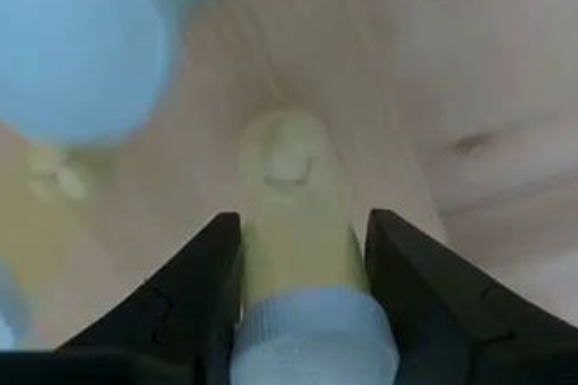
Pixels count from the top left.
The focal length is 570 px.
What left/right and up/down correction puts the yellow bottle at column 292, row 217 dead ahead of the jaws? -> Left by 0.002 m; up by 0.008 m
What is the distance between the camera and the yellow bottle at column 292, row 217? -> 0.098 m
